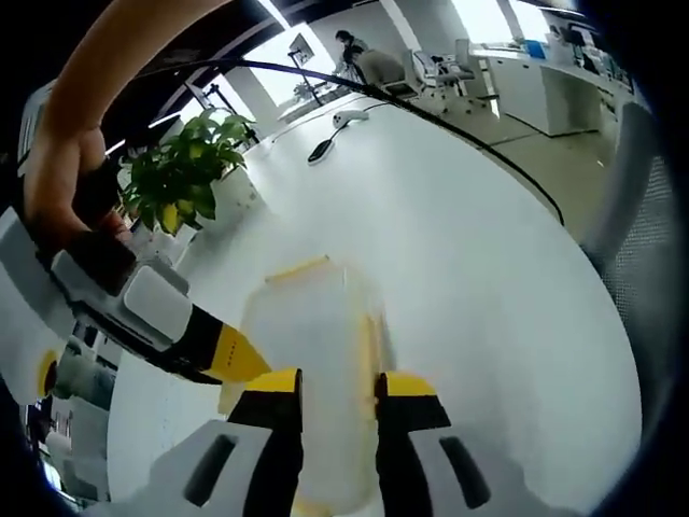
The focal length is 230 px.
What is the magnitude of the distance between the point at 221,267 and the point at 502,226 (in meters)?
0.486

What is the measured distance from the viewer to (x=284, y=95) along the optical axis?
116.12 inches

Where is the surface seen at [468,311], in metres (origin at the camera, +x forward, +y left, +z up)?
(0.170, -0.109, -0.039)

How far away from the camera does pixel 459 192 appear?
25.9cm

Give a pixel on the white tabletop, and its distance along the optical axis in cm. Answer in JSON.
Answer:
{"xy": [475, 257], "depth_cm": 19.7}

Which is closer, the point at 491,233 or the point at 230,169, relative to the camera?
the point at 491,233

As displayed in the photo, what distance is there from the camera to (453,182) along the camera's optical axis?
275 millimetres

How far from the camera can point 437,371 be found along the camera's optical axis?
0.154 meters

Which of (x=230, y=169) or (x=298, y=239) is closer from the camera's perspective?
(x=298, y=239)

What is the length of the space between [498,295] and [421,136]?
39.0cm

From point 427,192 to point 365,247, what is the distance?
120 mm

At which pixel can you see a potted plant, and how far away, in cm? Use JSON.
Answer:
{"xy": [178, 184], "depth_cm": 37.6}

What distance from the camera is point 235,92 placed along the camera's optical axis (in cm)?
280.1

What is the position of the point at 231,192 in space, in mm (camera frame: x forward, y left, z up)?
(482, 262, 178)

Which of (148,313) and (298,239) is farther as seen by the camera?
(298,239)

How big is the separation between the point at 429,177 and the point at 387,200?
0.078 metres

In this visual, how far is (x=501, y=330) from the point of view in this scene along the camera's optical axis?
146 mm

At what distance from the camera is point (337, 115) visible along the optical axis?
2.190ft

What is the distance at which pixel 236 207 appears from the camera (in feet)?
1.669

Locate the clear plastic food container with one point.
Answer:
(310, 355)
